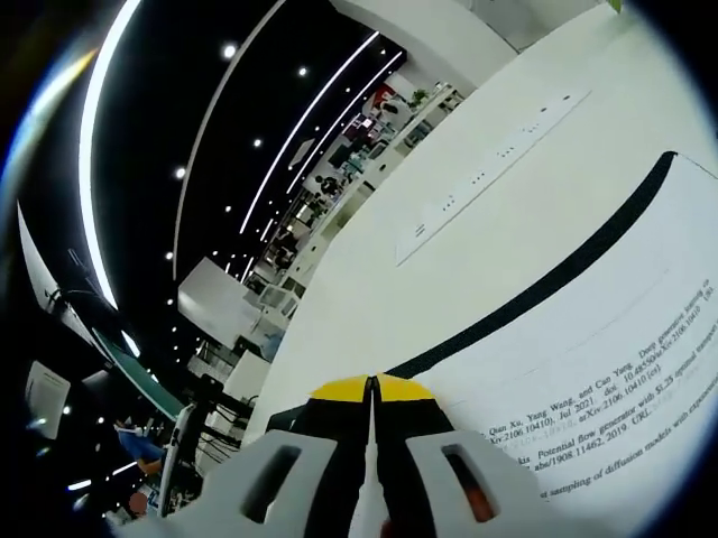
The surface at (180,178) to the surface at (215,286), how far? -> About 2.37 m
Please verify whether the lens is less than 0.14 m from the surface at (392,319). Yes or no? -> No
I'm checking: the surface at (344,377) further than 0.48 m from the camera? Yes or no? -> No
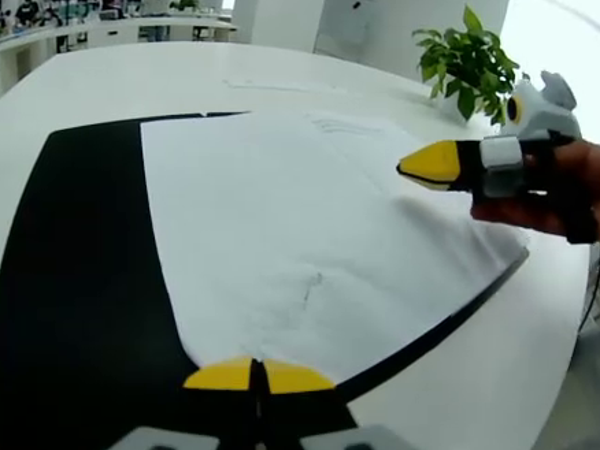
The surface at (66,155) to the surface at (340,142), how far? -> About 0.28 m
Please verify whether the lens is less than 0.3 m from the surface at (493,292). Yes or no? -> Yes
I'm checking: the surface at (373,437) further than 0.026 m from the camera? Yes or no? -> Yes
